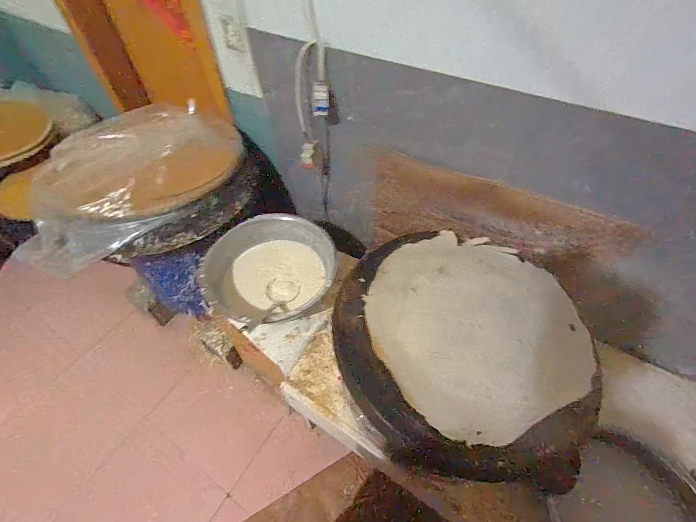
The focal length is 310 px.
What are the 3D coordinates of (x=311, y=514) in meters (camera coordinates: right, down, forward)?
(-0.133, 0.934, 1.140)

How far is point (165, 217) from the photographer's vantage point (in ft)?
3.160

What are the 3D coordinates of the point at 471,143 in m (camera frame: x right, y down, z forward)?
(0.327, -0.312, 0.820)

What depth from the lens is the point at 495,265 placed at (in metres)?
0.751

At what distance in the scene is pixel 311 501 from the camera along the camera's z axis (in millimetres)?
1158

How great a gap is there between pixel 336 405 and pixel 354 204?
692 millimetres

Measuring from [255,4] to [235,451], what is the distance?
158.7 cm

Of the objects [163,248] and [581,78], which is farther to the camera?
[163,248]

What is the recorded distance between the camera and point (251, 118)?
116.8 cm

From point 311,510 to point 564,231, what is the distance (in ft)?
4.158

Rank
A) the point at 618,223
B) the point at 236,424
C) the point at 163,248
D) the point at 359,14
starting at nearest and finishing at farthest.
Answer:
the point at 618,223 → the point at 359,14 → the point at 163,248 → the point at 236,424

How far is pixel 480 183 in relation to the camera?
871mm

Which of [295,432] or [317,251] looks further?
[295,432]

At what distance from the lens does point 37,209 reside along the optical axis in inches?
39.34

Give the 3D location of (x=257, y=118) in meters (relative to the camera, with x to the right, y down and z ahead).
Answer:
(-0.338, -0.532, 1.157)

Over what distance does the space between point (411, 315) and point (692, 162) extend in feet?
1.782

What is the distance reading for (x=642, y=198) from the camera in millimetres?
620

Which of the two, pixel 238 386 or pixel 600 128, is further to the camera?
pixel 238 386

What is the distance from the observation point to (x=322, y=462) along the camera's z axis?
4.391 feet

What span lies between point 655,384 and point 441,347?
75.4 centimetres

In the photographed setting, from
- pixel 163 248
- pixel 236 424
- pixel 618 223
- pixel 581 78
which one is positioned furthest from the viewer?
pixel 236 424

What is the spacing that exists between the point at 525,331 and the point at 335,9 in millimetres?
894

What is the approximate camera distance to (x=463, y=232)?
3.204 ft
